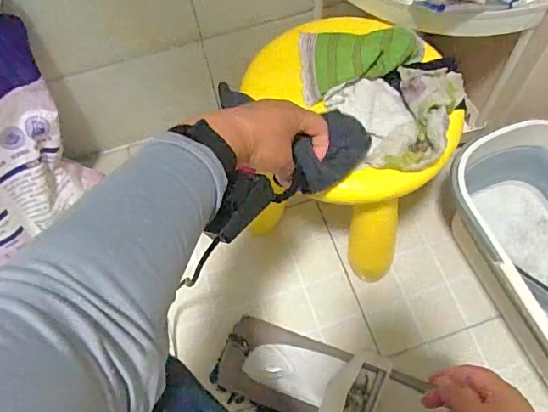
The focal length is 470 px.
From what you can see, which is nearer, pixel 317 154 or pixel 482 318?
pixel 317 154

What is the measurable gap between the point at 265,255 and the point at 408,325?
0.260m

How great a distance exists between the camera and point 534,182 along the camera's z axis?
80.0 centimetres

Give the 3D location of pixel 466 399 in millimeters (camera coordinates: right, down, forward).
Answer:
(177, 177, 420)

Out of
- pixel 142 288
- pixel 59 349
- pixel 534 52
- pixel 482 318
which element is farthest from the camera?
pixel 482 318

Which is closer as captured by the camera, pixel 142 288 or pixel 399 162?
pixel 142 288

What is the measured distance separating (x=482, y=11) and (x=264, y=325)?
0.530 meters

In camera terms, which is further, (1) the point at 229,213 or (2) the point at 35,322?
(1) the point at 229,213

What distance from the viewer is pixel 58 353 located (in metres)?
0.212

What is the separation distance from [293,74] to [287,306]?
0.362m

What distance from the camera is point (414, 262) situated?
2.628 ft

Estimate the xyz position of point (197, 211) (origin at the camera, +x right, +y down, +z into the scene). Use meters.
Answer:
(-0.056, 0.005, 0.354)

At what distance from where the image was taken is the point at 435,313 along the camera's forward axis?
757 millimetres

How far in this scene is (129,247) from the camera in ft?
0.970

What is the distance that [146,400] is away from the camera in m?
0.261

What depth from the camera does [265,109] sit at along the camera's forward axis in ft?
1.494

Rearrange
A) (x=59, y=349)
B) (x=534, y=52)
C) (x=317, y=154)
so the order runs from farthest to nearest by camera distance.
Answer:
1. (x=534, y=52)
2. (x=317, y=154)
3. (x=59, y=349)

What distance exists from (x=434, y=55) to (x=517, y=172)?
1.030 ft

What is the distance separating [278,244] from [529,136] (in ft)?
1.442

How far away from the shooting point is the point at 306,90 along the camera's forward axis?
605 mm

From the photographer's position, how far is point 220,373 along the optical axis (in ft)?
2.324

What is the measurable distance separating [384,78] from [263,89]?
0.510ft

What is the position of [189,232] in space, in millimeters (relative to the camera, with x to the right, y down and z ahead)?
(-61, 19, 346)
